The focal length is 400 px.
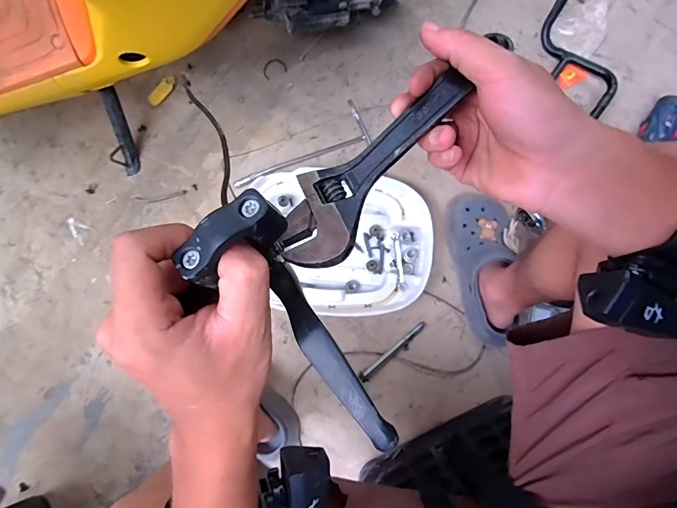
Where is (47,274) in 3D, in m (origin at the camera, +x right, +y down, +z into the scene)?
(-0.551, 0.039, 0.753)

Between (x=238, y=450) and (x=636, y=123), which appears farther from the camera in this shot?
(x=636, y=123)

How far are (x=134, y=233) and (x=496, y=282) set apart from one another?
56.4cm

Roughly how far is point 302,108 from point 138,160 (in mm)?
346

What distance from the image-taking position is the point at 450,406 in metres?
0.690

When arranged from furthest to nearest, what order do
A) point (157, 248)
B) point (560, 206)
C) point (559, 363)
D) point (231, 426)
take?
point (559, 363), point (560, 206), point (231, 426), point (157, 248)

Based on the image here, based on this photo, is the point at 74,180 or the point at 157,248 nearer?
the point at 157,248

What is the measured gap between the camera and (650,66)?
812 mm

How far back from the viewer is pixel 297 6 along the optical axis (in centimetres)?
64.0

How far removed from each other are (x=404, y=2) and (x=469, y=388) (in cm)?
79.7

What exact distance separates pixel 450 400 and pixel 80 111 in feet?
3.066

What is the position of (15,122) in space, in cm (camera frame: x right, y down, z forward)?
(-67.5, -27.3, 83.1)

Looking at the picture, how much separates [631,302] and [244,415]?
0.234m

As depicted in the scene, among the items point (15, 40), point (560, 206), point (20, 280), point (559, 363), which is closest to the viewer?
point (560, 206)

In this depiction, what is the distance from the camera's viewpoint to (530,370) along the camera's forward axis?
0.408 metres

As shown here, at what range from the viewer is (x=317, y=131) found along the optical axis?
0.810 metres

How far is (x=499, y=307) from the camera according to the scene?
645 millimetres

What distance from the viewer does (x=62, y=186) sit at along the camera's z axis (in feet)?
2.633

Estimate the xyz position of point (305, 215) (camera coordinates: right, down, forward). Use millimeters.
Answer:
(-18, -21, 218)

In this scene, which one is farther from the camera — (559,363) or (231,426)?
(559,363)

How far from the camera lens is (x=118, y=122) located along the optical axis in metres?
0.752

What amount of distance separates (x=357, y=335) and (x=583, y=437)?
425mm

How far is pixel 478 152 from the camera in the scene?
262 mm
